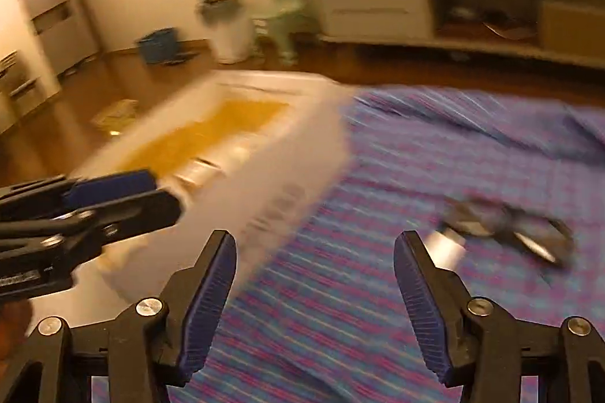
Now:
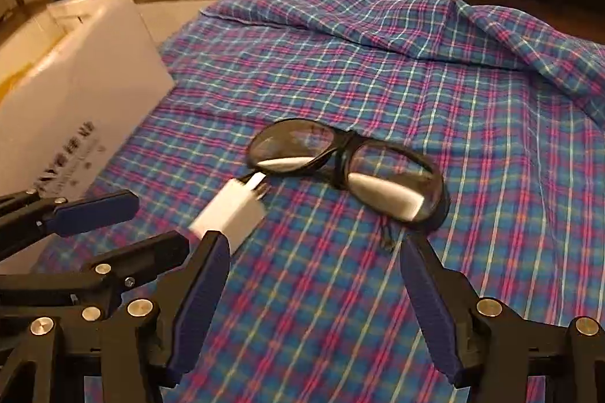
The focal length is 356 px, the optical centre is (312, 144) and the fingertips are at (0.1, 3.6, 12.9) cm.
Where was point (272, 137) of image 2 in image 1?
[456, 208]
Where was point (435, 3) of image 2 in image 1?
[550, 107]
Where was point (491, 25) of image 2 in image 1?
[593, 127]
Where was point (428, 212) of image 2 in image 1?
[563, 258]
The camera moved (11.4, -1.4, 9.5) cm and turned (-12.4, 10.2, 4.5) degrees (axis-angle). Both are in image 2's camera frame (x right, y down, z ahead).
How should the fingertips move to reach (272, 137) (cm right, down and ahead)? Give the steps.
Same point in image 1: (456, 208)
Lens distortion: too large to triangulate
Depth by eye ≈ 25.8 cm
Right of the camera = (x - centre x) * depth / focal length = (272 - 312) * 25.8 / 356 = -2.9 cm
Down from the camera = (y - centre y) * depth / focal length = (137 - 144) * 25.8 / 356 = -0.5 cm
From the fingertips = (right, down, depth) - fingertips = (-2.9, -0.5, 25.8) - (0.1, 3.6, 12.9) = (-3.0, -4.1, 12.9) cm
Would closing now pinch that exact spot? no
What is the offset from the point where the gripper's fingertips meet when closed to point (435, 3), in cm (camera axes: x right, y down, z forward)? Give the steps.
Same point in image 1: (550, 107)
Lens distortion: too large to triangulate
Depth by eye ≈ 28.9 cm
Right of the camera ≈ 11.1 cm
Down from the camera ≈ -12.7 cm
From the fingertips = (right, down, depth) - fingertips = (11.1, -12.7, 28.9) - (0.1, 3.6, 12.9) = (11.0, -16.3, 16.0) cm
Would closing now pinch that exact spot? no
